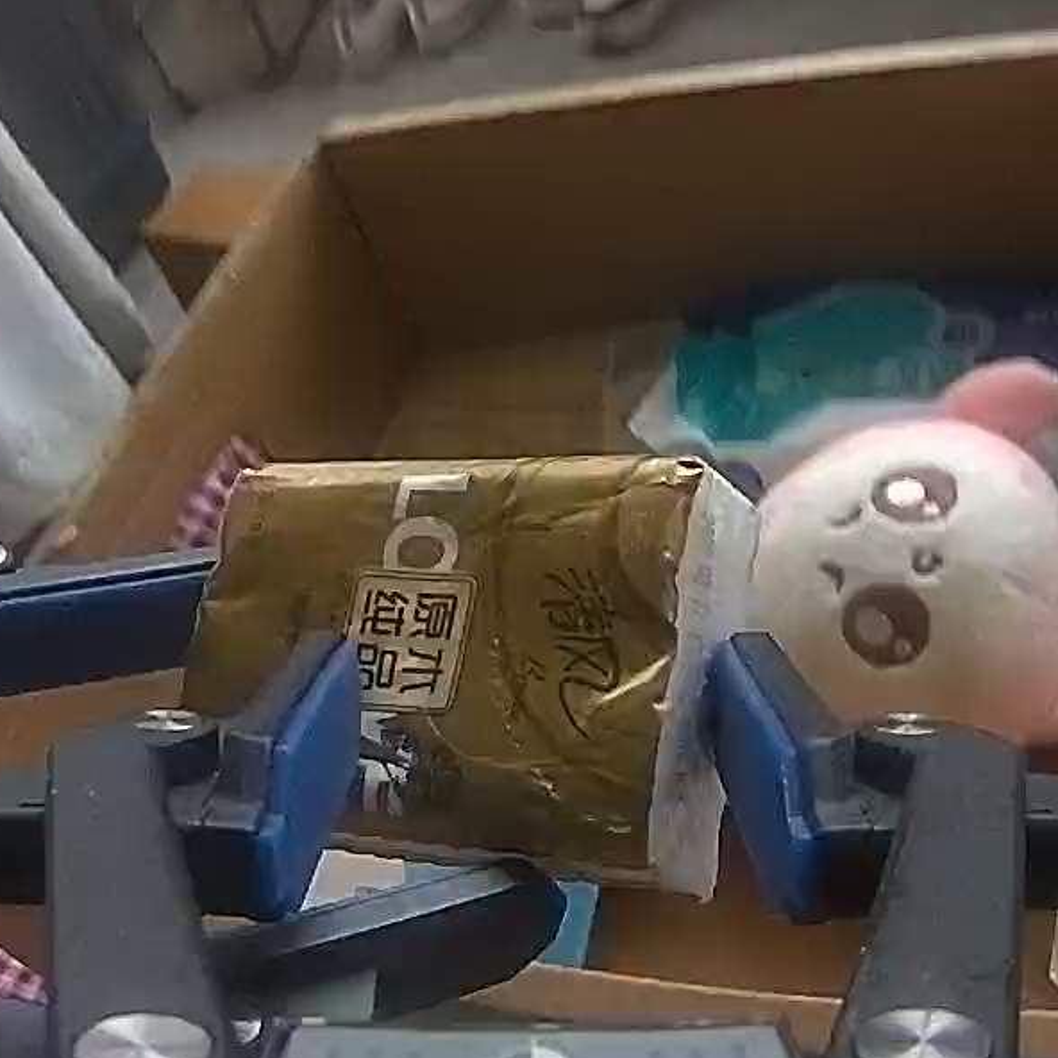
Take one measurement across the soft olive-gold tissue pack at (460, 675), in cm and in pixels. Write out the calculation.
True span ≈ 4.5 cm
Edges: (440, 855), (486, 461)
Span in the image = √((486 - 440)² + (855 - 461)²) = 397 px
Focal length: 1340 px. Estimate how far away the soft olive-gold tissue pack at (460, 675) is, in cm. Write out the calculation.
Depth = focal length × true span / span in the image = 1340 × 4.5 / 397 = 15.2 cm
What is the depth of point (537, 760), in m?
0.134
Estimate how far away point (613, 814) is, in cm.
12.9
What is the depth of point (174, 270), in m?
1.417
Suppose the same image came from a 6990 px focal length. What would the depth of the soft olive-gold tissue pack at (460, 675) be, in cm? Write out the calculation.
Depth = focal length × true span / span in the image = 6990 × 4.5 / 397 = 79.2 cm
